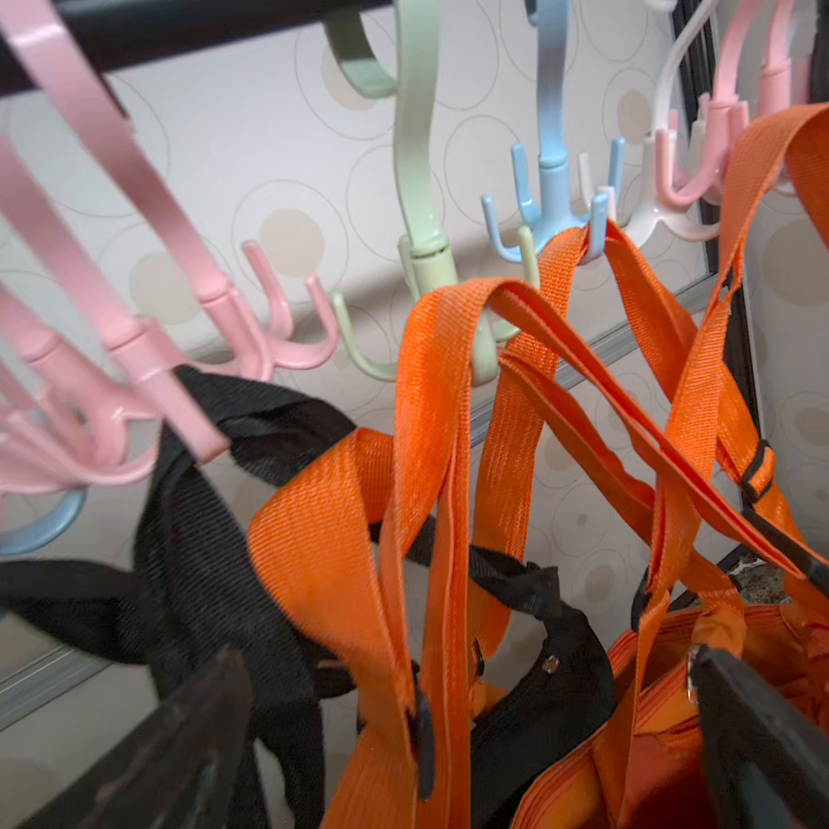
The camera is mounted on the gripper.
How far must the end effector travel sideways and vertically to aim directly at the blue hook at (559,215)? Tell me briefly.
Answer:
Translate 36 mm to the right and 71 mm up.
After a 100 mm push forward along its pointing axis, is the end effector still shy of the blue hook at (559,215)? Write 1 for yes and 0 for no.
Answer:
1
